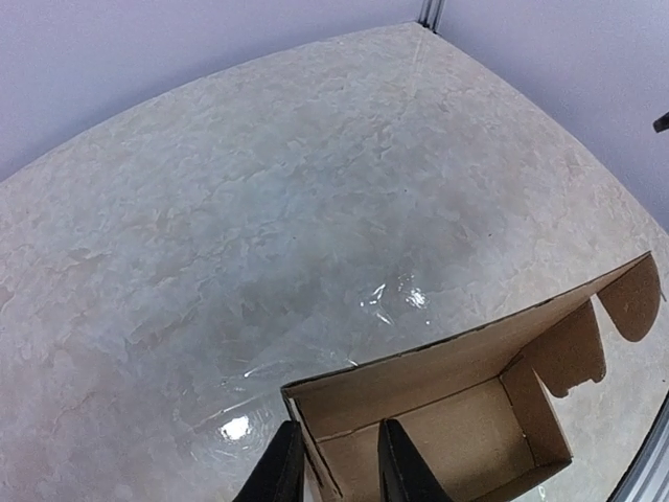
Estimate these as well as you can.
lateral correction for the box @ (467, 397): Right.
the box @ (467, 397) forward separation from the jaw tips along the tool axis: 0.128 m.
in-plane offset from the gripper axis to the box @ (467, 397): Right by 0.106 m and down by 0.137 m.
